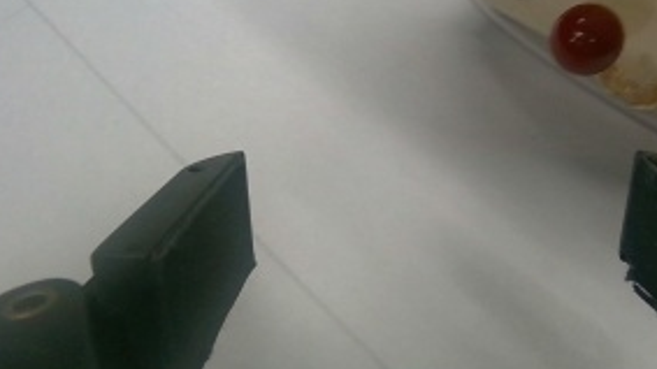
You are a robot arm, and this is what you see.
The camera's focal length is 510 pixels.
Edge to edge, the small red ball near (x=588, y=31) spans 1.7cm.
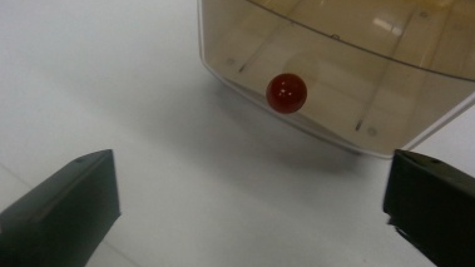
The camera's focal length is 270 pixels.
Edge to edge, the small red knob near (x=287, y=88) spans 1.7cm.
